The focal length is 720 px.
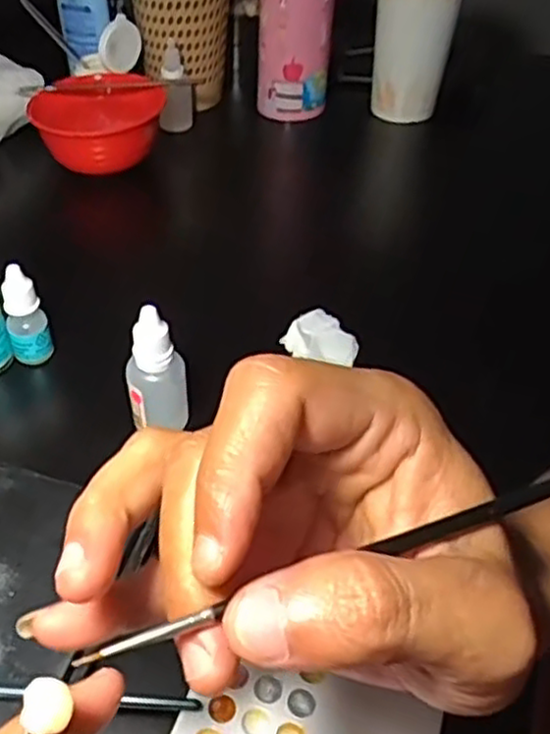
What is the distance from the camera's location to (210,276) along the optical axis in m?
0.792

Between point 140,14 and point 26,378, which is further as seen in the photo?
point 140,14

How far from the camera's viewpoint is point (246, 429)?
160mm

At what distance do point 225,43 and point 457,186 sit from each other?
0.248m

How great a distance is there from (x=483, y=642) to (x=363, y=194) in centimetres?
60.9

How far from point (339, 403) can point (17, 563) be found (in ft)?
0.681

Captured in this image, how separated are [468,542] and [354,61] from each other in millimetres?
607

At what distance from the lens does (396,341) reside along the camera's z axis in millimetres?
861

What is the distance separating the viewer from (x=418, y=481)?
0.185m

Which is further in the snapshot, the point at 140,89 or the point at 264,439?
the point at 140,89

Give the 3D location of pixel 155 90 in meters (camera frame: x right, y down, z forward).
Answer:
(-0.097, -0.222, 0.580)

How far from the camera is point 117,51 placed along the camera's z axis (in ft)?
1.971

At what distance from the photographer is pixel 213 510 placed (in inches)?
6.13

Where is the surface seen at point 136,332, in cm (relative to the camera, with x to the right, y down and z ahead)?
(-6.9, -1.7, 35.2)

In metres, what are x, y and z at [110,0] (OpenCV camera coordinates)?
(-0.144, -0.319, 0.625)

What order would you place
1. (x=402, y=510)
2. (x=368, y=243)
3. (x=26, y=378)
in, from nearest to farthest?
1. (x=402, y=510)
2. (x=26, y=378)
3. (x=368, y=243)

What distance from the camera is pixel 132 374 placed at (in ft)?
1.187

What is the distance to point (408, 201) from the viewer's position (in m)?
0.712

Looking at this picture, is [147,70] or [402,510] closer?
[402,510]

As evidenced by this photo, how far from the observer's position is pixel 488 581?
0.162 m

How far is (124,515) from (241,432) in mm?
39

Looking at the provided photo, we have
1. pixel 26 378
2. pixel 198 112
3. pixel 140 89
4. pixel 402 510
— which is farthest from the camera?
pixel 198 112

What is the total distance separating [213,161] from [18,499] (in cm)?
45.3
